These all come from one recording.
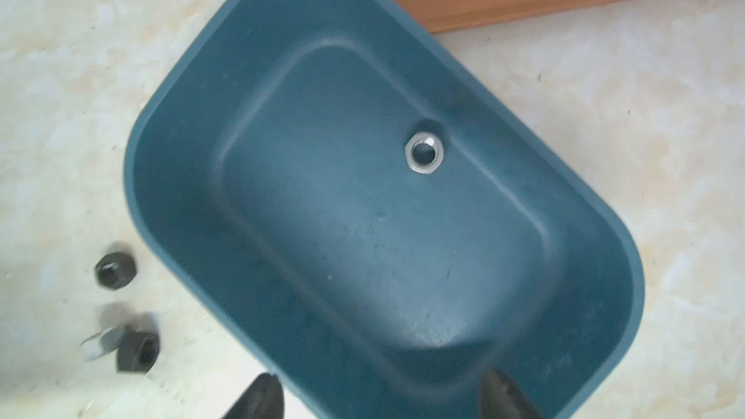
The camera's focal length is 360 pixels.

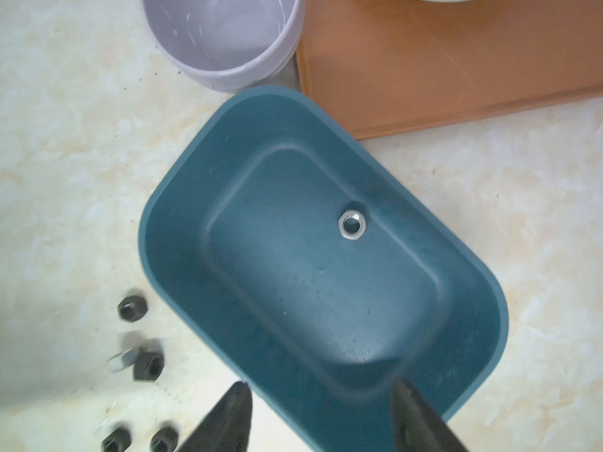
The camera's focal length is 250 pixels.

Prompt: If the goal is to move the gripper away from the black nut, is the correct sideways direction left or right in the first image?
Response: Right.

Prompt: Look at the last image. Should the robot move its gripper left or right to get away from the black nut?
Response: Right.

